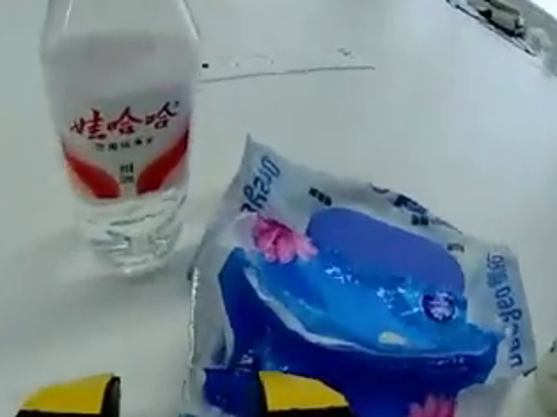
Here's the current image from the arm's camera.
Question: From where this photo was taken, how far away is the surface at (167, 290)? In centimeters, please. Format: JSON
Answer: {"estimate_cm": 18.1}

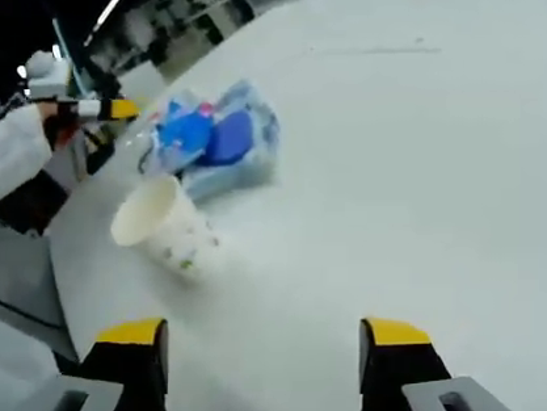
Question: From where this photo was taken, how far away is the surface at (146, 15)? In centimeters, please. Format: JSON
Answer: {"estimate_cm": 360.6}

